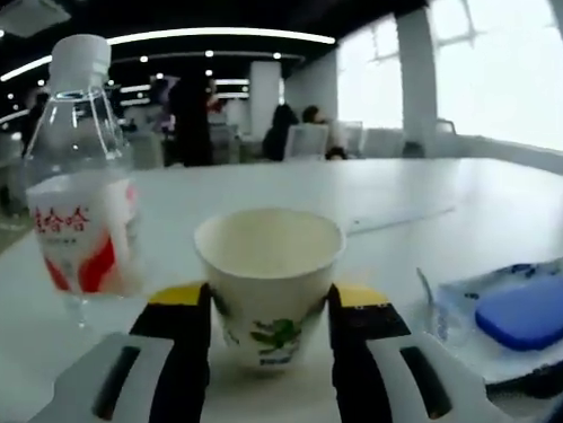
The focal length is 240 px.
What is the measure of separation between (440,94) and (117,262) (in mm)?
2990

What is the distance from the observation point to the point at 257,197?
43.9 cm

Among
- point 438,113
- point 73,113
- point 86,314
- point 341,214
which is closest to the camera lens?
point 73,113

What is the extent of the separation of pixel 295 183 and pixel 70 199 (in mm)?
501

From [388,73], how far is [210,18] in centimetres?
296.2

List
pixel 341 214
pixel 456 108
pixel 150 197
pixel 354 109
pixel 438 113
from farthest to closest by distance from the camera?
1. pixel 354 109
2. pixel 438 113
3. pixel 456 108
4. pixel 150 197
5. pixel 341 214

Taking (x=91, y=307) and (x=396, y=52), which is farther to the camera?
(x=396, y=52)

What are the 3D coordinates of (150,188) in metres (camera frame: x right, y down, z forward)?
(-0.303, -0.046, 0.495)

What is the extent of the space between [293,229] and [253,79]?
570.6 centimetres

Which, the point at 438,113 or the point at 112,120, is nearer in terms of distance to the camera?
the point at 112,120

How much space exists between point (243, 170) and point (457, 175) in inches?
28.74

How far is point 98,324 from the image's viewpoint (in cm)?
12.3

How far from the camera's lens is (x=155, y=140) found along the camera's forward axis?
170.0 cm

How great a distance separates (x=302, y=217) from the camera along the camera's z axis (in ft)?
0.423

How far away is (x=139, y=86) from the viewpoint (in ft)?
13.571

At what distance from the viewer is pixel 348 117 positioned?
3.924 m

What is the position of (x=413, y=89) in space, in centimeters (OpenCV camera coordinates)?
(168.9, -145.0, 237.4)

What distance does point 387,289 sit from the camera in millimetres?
182

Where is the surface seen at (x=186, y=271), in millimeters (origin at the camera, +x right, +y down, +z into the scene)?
(-88, 58, 208)

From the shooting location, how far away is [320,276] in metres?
0.087

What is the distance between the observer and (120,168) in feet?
0.275

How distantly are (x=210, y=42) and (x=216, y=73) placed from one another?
1088 mm

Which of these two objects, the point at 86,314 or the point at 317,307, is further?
the point at 86,314
